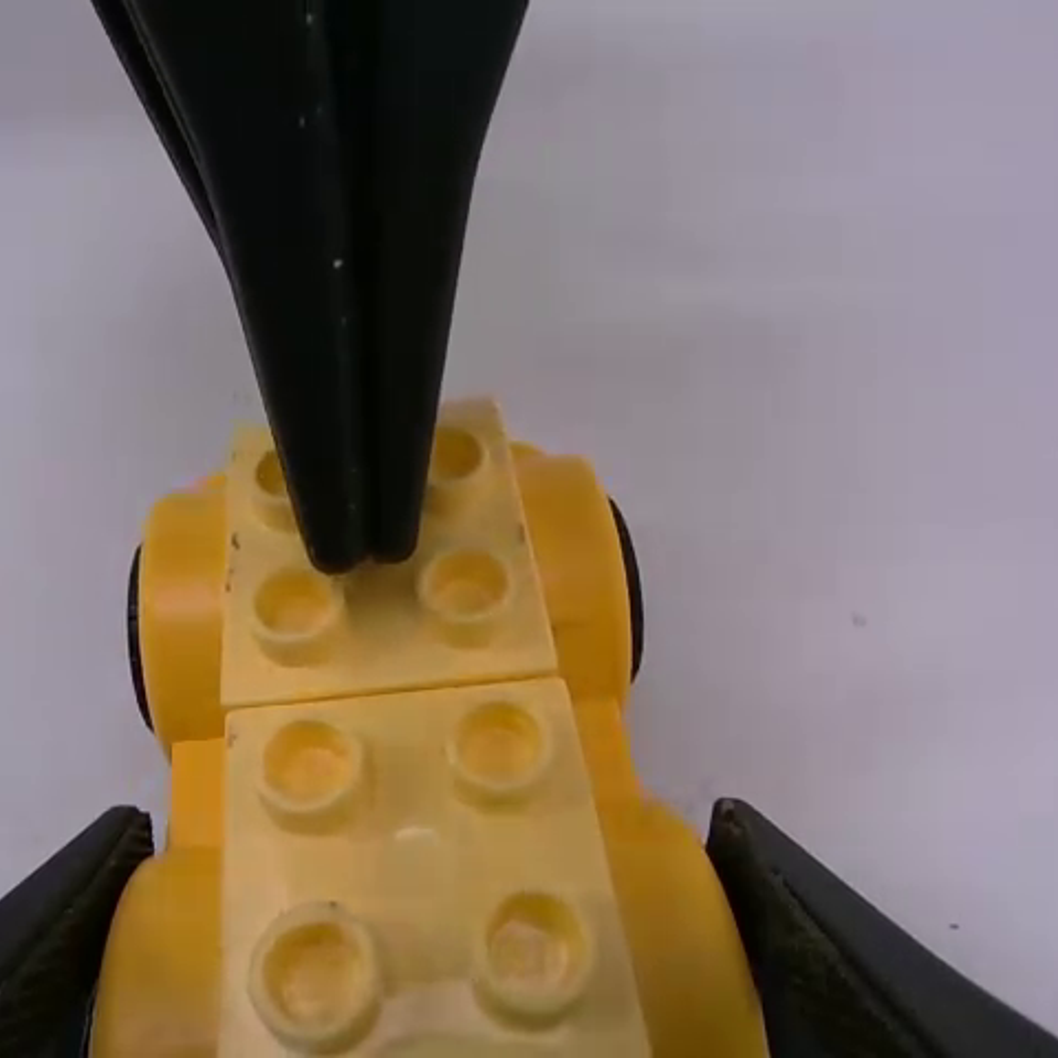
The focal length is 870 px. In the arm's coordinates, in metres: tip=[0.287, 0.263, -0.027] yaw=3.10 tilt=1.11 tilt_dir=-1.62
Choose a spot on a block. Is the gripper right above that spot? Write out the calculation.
Block: at (422, 898)
Where the gripper would land: (427, 856)
Offset right in the picture: about -0.001 m
Offset up in the picture: about -0.012 m
Picture right, in the arm's axes = (cos(yaw), sin(yaw)) = (cos(3.10), sin(3.10)) = (-0.999, 0.042)
Picture up, in the arm's axes = (-sin(yaw), cos(yaw)) = (-0.042, -0.999)
Move = offset right * picture right + offset up * picture up = -0.001 * (-0.999, 0.042) + (-0.012) * (-0.042, -0.999) = (0.002, 0.012) m
Goal = tip + move = (0.287, 0.263) + (0.002, 0.012) = (0.289, 0.275) m
Distance to move = sqrt(0.002^2 + 0.012^2) = 0.012 m
Lined up (within 0.02 m)? 0.012 < 0.02, so yes
